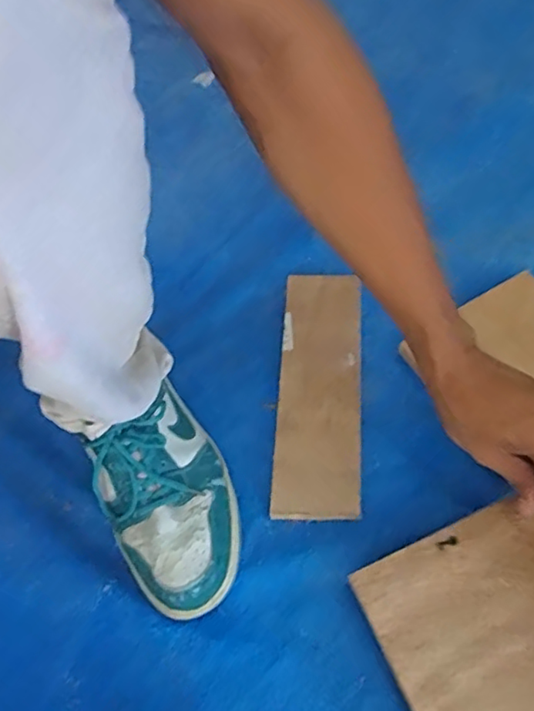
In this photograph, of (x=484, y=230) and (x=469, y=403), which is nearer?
(x=469, y=403)

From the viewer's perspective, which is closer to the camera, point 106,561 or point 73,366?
point 73,366

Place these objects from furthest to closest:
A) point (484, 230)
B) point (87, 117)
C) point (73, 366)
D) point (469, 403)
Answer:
1. point (484, 230)
2. point (469, 403)
3. point (73, 366)
4. point (87, 117)

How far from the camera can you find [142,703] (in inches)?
17.58

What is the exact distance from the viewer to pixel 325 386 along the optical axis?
55.2 cm

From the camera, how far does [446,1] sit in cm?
107.3

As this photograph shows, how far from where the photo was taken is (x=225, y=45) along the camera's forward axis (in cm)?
30.9

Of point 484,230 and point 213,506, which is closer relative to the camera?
point 213,506

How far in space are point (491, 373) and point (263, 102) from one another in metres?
0.24

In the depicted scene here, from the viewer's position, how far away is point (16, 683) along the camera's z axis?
46.7cm

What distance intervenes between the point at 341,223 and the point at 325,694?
13.55 inches

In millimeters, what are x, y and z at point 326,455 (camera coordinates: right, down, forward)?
(53, 90, 521)

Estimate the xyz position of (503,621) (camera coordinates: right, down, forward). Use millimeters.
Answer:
(173, 194, 423)

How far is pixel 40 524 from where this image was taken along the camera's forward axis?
0.53 m

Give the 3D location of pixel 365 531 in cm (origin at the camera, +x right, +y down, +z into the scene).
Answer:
(8.4, 15.0, 49.4)

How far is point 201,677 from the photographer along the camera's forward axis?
44.9 cm

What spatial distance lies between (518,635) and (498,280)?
1.177 feet

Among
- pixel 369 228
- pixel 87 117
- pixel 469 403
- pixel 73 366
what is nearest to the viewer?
pixel 87 117

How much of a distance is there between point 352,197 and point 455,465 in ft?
0.93

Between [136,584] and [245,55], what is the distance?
1.326ft

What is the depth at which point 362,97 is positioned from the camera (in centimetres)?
31.5

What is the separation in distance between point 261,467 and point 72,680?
0.23m

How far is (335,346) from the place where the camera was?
1.904 ft
